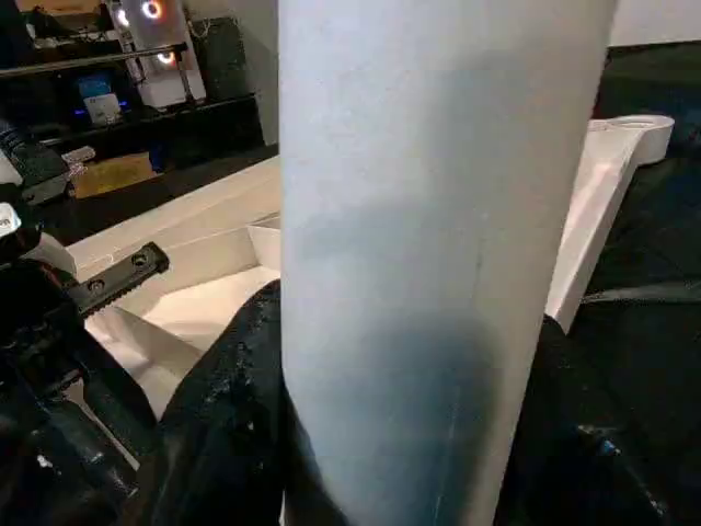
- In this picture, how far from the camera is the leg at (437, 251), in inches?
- 2.1 in
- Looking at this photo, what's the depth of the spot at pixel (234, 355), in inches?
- 2.8 in
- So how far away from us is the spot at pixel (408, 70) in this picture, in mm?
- 46 mm
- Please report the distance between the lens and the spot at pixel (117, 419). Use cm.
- 21.5 cm
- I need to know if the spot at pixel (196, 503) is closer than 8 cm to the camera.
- Yes
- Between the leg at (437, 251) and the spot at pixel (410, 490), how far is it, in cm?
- 3.9 cm
